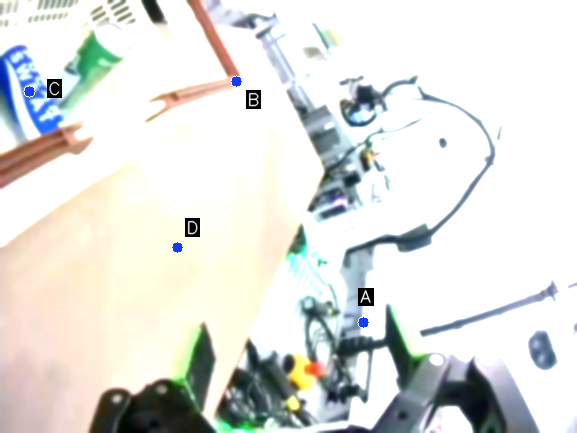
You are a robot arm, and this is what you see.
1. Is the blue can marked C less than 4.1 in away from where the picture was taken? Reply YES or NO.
NO
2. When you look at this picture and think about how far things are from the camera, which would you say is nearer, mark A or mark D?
mark D
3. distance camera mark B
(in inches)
14.5
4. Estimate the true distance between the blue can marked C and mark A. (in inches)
55.8
